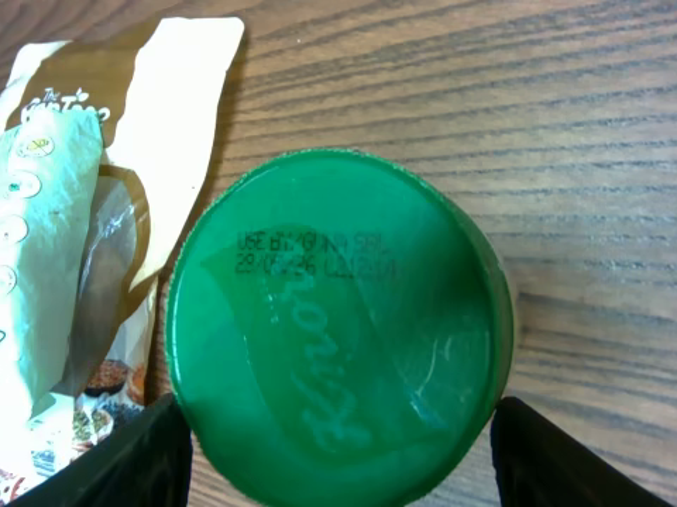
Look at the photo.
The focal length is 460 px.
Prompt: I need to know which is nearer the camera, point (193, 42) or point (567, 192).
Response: point (567, 192)

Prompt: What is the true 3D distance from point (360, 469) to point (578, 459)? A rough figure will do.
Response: approx. 3 cm

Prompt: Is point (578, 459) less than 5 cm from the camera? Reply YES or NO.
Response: NO

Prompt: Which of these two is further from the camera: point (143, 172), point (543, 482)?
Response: point (143, 172)

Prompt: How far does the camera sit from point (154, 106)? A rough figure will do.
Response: approx. 19 cm

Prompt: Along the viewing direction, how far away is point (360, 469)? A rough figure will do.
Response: approx. 8 cm

